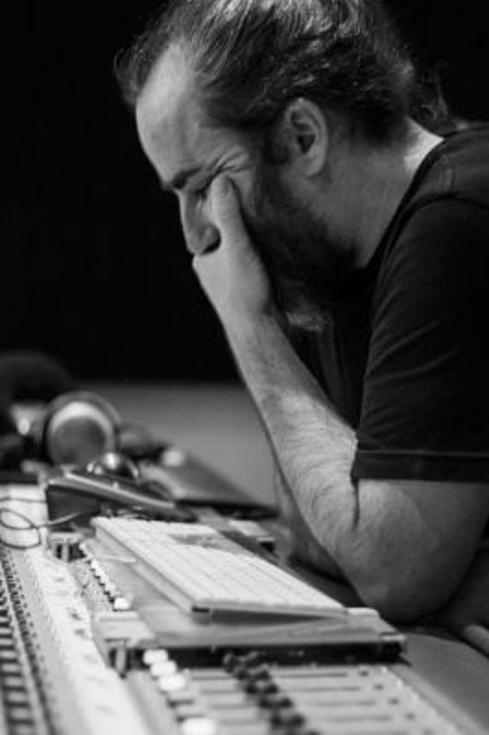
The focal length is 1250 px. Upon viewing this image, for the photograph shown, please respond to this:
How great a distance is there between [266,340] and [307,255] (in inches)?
4.9

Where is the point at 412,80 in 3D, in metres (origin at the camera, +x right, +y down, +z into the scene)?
(0.23, -0.39, 1.68)

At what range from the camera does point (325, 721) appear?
774 mm

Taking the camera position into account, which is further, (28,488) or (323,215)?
(28,488)

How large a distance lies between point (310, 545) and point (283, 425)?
0.15 metres

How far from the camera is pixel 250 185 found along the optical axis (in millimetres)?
1533

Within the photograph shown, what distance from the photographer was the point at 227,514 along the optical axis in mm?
1830

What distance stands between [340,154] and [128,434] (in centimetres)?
124

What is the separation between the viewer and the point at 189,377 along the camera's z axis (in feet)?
12.0

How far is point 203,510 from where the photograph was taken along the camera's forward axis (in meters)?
1.83

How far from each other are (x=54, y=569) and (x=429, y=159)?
25.7 inches

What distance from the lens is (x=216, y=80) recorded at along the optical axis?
1.49 m

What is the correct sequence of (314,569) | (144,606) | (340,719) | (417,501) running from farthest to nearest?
(314,569) > (417,501) > (144,606) > (340,719)

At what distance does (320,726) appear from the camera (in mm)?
759

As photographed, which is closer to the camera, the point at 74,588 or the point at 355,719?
the point at 355,719

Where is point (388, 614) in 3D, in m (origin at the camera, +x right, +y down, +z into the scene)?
(0.14, 0.24, 1.23)

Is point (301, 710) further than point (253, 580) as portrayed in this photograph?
No

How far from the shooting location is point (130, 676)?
872mm

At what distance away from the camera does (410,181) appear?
150 cm

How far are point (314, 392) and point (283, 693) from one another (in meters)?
0.66

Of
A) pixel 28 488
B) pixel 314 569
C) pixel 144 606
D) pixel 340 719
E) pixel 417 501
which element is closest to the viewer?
pixel 340 719

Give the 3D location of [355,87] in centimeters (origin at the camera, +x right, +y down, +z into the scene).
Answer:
(14, -34, 153)

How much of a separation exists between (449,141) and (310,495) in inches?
19.1
